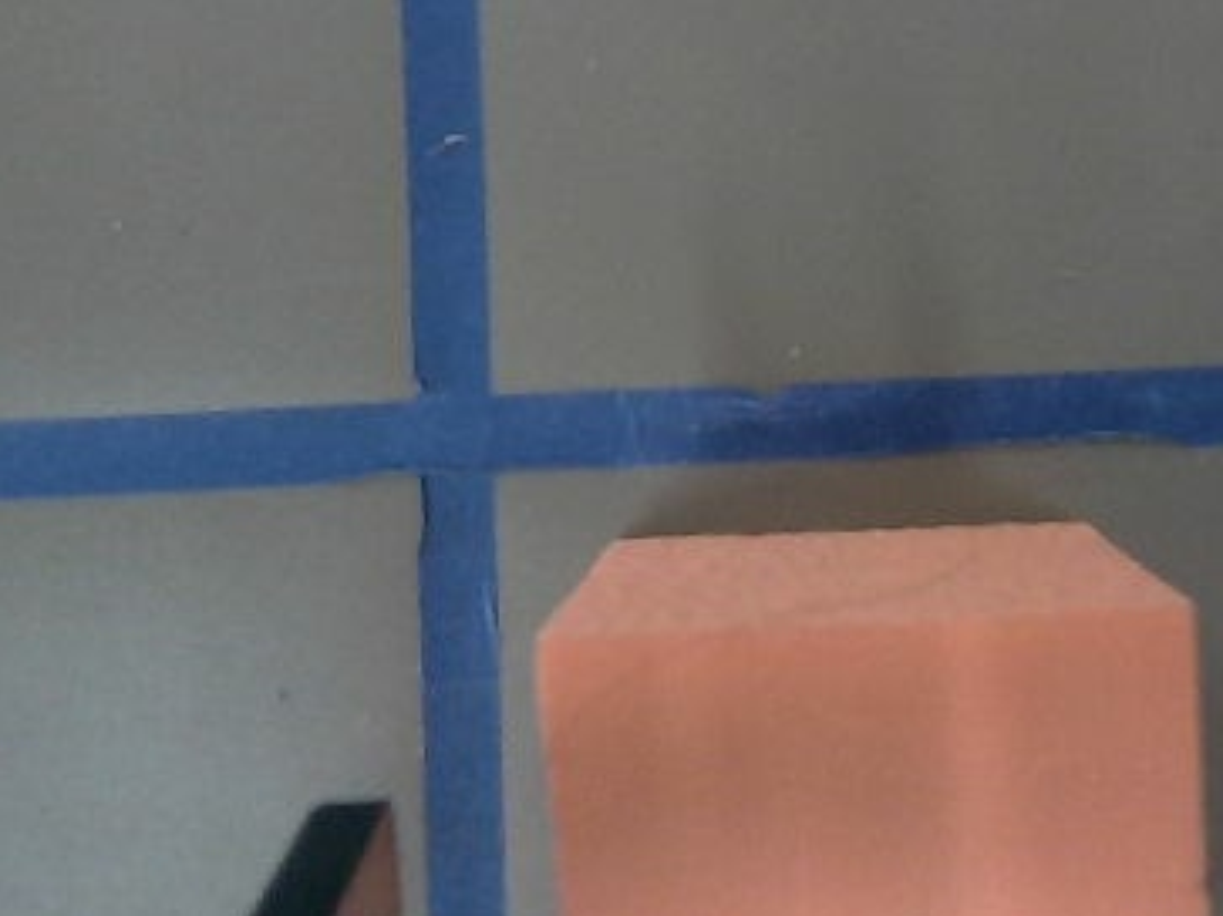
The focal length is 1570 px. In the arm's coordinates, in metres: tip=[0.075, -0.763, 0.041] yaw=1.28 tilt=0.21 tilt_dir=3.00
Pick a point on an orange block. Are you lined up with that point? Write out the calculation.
Orange block: at (881, 820)
Spot straight below the gripper: (865, 831)
Error right in the picture ≈ 0.001 m
Error up in the picture ≈ 0.008 m
Picture right, in the arm's axes = (cos(yaw), sin(yaw)) = (cos(1.28), sin(1.28)) = (0.287, 0.958)
Picture up, in the arm's axes = (-sin(yaw), cos(yaw)) = (-0.958, 0.287)
Move = error right × picture right + error up × picture up = 0.001 × (0.287, 0.958) + 0.008 × (-0.958, 0.287) = (-0.007, 0.003) m
Target = tip + move = (0.075, -0.763) + (-0.007, 0.003) = (0.068, -0.760) m
Distance to move = √((-0.007)² + 0.003²) = 0.008 m
Lined up (within 0.02 m)? 0.008 < 0.02, so yes
